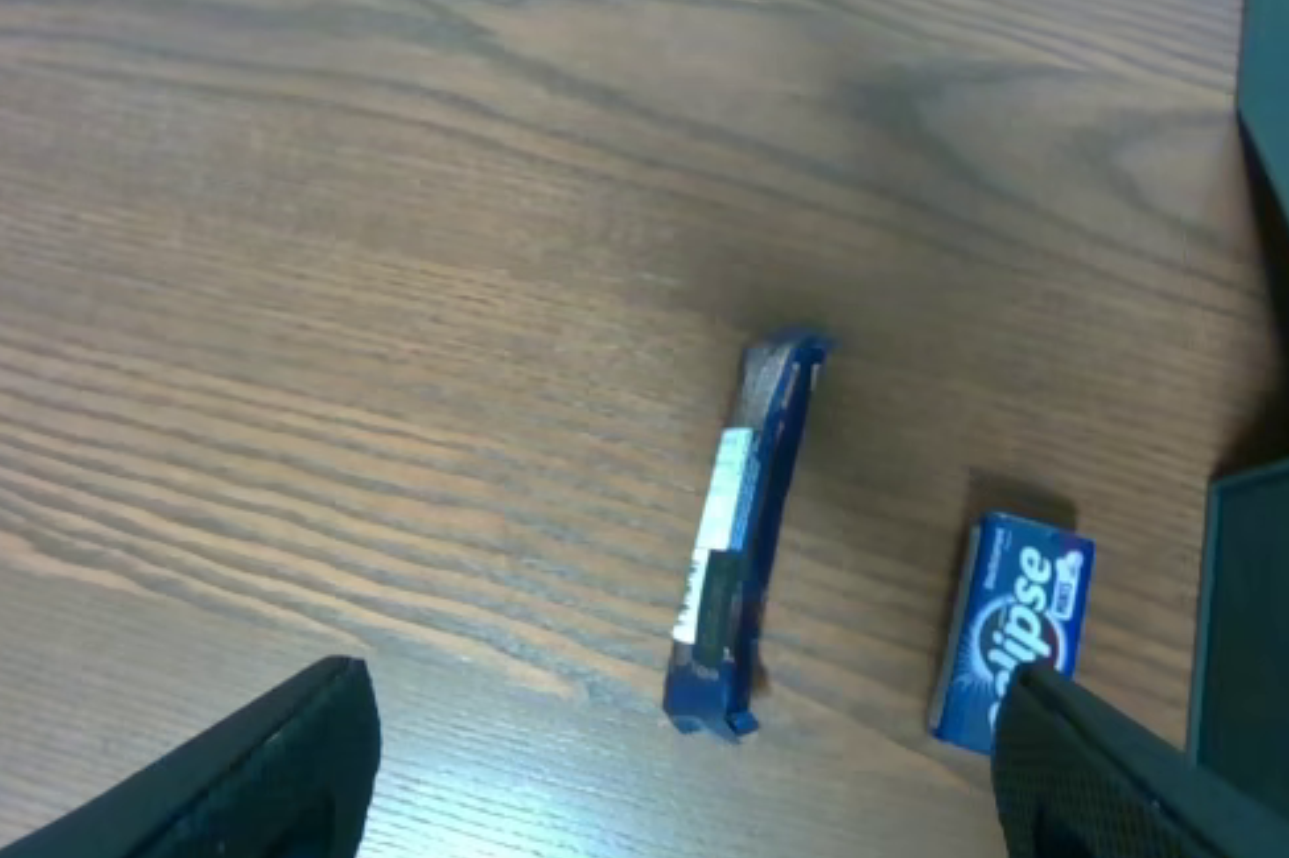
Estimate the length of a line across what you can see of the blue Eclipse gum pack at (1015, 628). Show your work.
Physical size ≈ 7.6 cm
Endpoints: (987, 753), (1040, 524)
Size in the image = √((1040 − 987)² + (753 − 524)²) = 235 px
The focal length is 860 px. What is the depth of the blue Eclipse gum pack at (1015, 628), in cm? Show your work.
Distance from the camera = focal length × physical size ÷ size in the image = 860 × 7.6 ÷ 235 = 27.8 cm
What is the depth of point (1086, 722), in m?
0.077
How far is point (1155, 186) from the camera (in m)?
0.345
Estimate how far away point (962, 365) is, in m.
0.325
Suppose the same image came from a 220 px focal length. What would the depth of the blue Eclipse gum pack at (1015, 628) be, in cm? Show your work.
Distance from the camera = focal length × physical size ÷ size in the image = 220 × 7.6 ÷ 235 = 7.1 cm
